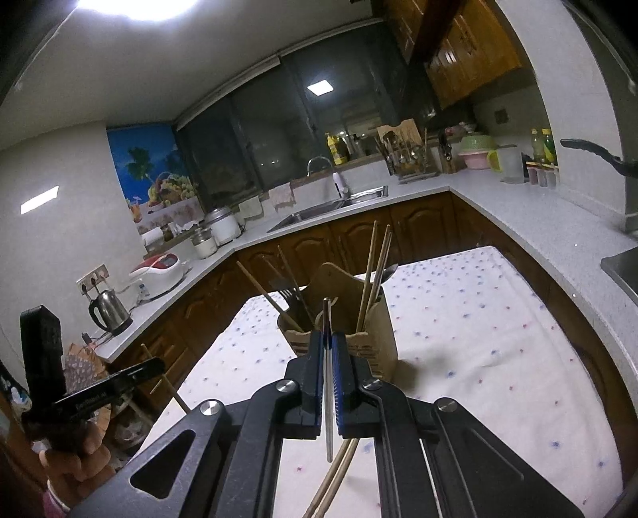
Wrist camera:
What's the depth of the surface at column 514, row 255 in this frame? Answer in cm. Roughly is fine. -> Roughly 51 centimetres
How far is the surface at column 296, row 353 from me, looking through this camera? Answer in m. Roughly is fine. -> Roughly 0.37 metres
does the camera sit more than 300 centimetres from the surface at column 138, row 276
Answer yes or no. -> No
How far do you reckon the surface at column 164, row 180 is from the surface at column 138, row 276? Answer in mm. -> Roughly 1242 millimetres
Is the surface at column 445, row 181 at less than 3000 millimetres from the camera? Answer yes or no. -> Yes
